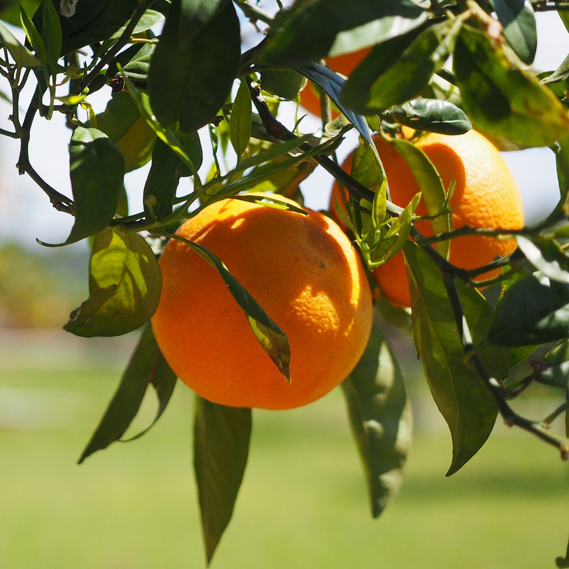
A gripper closing on the orange located at (282, 288) needs an opening of about 77 mm.
